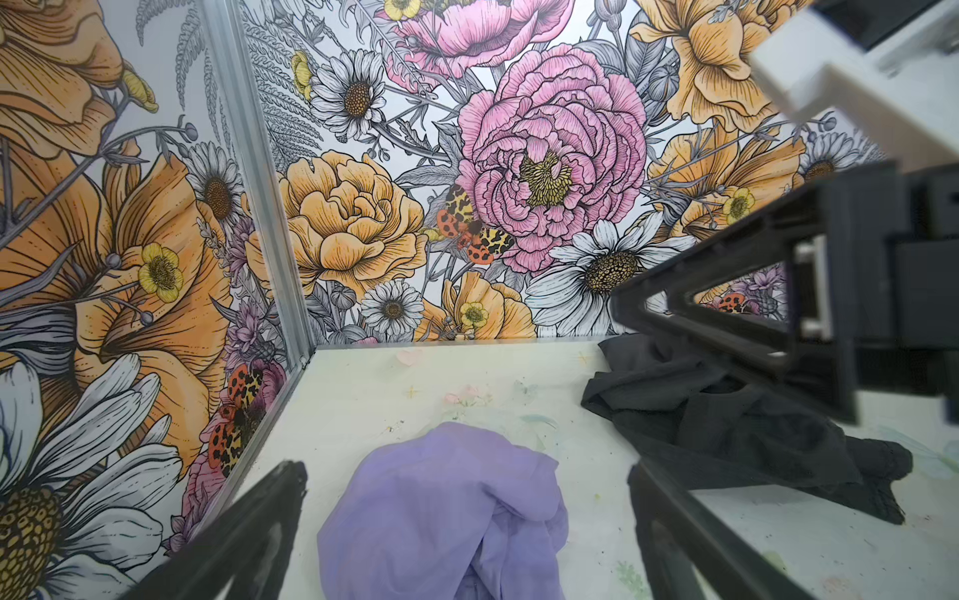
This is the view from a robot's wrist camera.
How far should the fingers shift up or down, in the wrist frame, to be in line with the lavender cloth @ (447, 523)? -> down 22.6 cm
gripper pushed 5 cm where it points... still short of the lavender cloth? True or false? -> true
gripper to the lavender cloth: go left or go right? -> left
